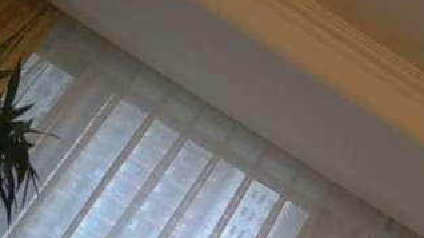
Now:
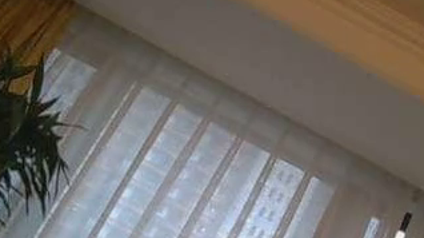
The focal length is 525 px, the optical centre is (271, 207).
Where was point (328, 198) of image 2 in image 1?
[302, 222]
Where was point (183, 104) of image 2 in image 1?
[161, 119]
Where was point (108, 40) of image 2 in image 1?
[89, 49]
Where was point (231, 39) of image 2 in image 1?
[214, 58]
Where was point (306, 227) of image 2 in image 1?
out of view
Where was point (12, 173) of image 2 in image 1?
out of view
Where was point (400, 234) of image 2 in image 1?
out of view
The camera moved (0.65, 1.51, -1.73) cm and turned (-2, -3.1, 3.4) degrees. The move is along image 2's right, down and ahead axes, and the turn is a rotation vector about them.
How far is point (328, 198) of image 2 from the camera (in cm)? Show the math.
Same point in image 1: (302, 222)
Lens distortion: small
With the camera's turn undone = (302, 222) rotated by (2, 3.1, -3.4) degrees = (331, 201)
Parallax in x = 331 - 328 = 3 px, too small to triangulate
Depth ≈ 258.9 cm
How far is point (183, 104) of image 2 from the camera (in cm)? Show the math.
Same point in image 1: (161, 119)
Lens distortion: small
With the camera's turn undone = (161, 119) rotated by (2, 3.1, -3.4) degrees = (184, 107)
Parallax in y = 107 - 104 = 3 px, too small to triangulate
Depth ≈ 255.9 cm
